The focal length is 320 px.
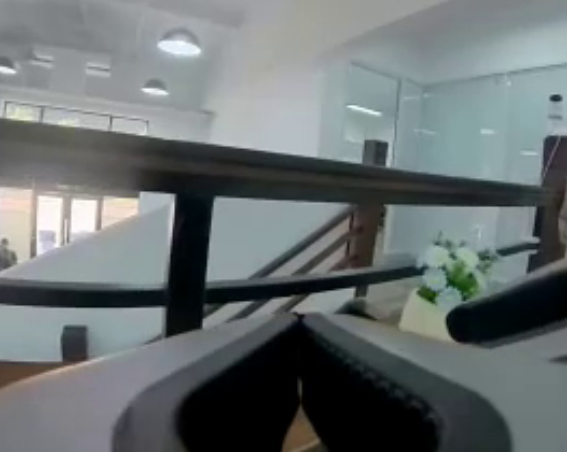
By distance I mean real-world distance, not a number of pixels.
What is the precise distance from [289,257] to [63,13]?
5.388 meters

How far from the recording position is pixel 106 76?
5.053 meters

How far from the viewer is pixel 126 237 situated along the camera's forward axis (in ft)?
5.883

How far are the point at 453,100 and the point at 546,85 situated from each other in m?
1.211

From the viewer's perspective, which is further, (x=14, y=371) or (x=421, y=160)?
(x=421, y=160)

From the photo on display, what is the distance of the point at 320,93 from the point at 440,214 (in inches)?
84.29

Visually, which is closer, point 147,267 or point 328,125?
point 147,267

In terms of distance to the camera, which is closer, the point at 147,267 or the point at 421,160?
the point at 147,267

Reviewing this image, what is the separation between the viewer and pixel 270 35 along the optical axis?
3.931 m

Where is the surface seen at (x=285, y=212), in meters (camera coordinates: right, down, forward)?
(0.016, -0.100, 2.398)

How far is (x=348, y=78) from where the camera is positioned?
139.51 inches

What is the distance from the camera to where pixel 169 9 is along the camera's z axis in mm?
4010

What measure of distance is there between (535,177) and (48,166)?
12.889 ft

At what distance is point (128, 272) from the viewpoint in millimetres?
1781

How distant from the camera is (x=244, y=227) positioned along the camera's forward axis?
7.308 feet

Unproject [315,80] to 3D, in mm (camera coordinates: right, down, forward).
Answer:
(368, -1625, 3391)

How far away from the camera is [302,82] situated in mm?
3597

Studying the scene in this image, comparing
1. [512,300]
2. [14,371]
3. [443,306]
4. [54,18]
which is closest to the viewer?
[512,300]

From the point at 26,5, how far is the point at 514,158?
7.216m

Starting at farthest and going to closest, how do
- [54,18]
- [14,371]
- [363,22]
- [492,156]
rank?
[54,18]
[492,156]
[363,22]
[14,371]

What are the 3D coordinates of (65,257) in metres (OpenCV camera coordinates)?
(-1.229, 0.220, 1.691)

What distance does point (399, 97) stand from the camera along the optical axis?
4003 millimetres

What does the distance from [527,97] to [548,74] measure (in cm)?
34.9
